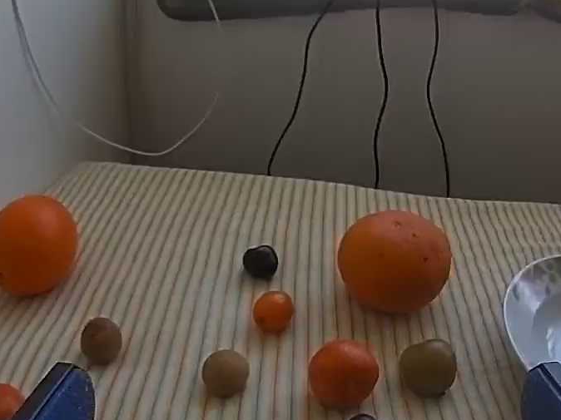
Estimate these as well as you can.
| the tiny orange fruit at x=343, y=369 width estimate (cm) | 3.7 |
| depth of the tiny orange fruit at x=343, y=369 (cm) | 25.6 |
